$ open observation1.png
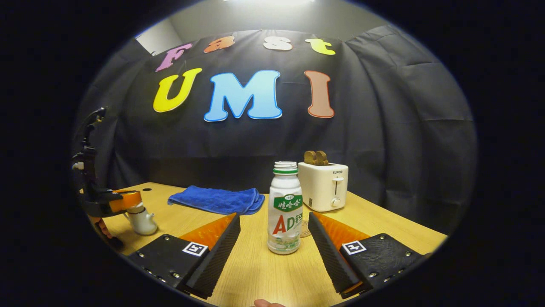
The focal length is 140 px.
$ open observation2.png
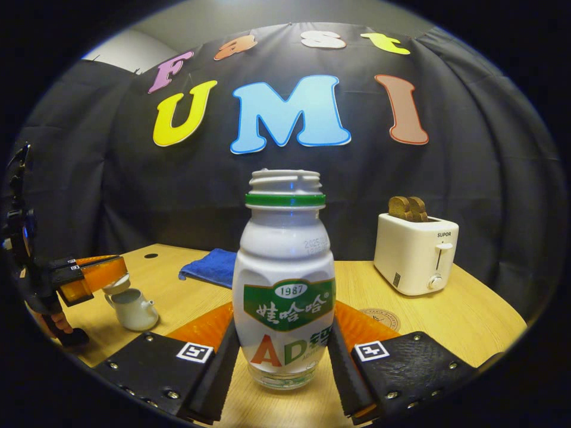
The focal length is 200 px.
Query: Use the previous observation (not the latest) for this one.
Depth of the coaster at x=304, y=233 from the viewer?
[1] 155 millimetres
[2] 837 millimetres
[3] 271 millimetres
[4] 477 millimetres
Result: 3
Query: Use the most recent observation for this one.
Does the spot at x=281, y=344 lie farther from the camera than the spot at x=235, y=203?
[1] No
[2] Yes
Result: 1
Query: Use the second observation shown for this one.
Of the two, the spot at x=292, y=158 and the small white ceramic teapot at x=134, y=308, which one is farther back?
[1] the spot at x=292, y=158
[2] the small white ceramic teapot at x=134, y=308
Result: 1
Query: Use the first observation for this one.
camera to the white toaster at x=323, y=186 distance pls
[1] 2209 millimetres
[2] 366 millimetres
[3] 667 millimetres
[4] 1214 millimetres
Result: 2
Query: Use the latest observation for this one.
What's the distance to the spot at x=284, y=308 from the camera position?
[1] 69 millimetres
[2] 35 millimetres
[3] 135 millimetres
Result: 1
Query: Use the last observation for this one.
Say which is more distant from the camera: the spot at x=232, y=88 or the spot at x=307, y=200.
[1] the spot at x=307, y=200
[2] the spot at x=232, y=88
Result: 2
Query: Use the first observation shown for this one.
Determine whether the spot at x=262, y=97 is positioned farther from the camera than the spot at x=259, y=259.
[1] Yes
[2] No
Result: 1
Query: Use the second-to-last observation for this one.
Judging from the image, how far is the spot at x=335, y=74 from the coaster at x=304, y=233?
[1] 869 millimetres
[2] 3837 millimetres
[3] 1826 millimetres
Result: 1
